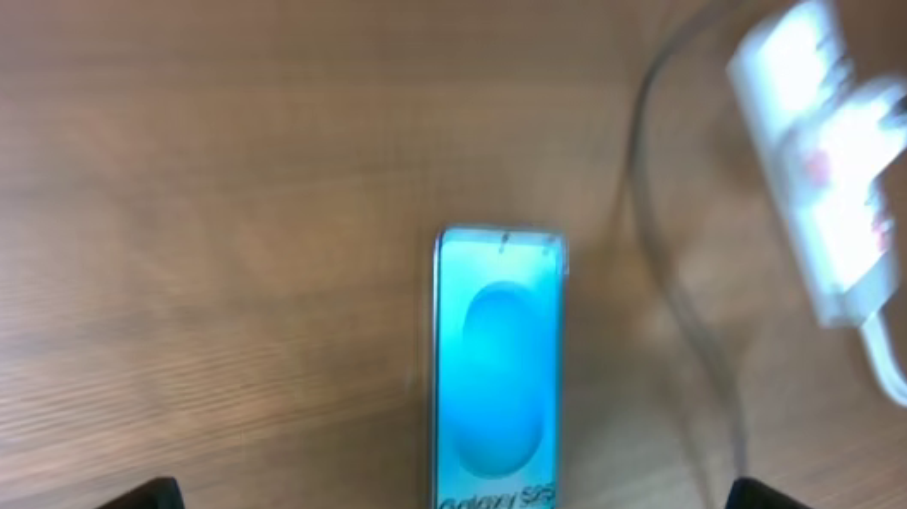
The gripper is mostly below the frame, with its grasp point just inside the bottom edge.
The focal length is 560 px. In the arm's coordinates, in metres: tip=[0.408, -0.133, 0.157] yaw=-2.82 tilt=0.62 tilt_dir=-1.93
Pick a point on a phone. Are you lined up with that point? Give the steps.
Phone: at (499, 266)
Spot straight below the gripper: (309, 389)
Offset right in the image ≈ 0.089 m
Offset up in the image ≈ 0.058 m
Image right, in the arm's axes = (cos(yaw), sin(yaw)) = (cos(-2.82), sin(-2.82)) = (-0.949, -0.316)
Image up, in the arm's axes = (-sin(yaw), cos(yaw)) = (0.316, -0.949)
Move = offset right * image right + offset up * image up = 0.089 * (-0.949, -0.316) + 0.058 * (0.316, -0.949) = (-0.066, -0.083) m
New position = tip + move = (0.408, -0.133) + (-0.066, -0.083) = (0.342, -0.216) m
Distance to move = sqrt((-0.066)^2 + (-0.083)^2) = 0.106 m
Lined up (within 0.02 m)? 0.106 >= 0.02, so no
